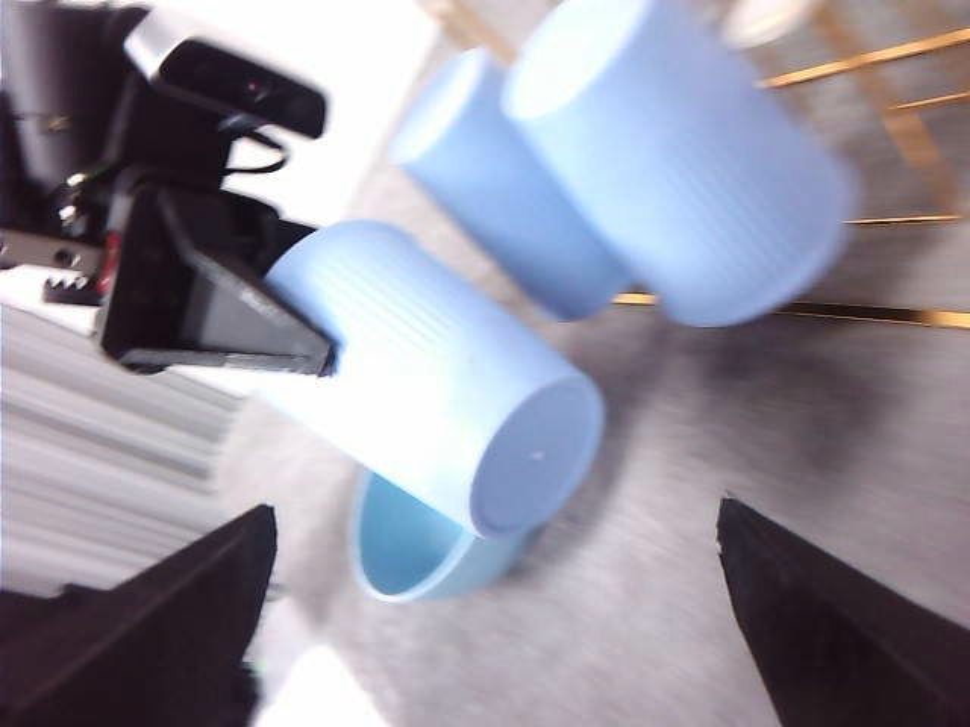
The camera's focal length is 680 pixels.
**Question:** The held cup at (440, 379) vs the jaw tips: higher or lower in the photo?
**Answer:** Higher.

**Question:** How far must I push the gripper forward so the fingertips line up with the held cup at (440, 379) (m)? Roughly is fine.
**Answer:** Approximately 0.09 meters.

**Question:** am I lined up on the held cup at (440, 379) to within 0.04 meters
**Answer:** Yes.

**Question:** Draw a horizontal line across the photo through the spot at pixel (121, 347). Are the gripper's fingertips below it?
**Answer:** Yes.

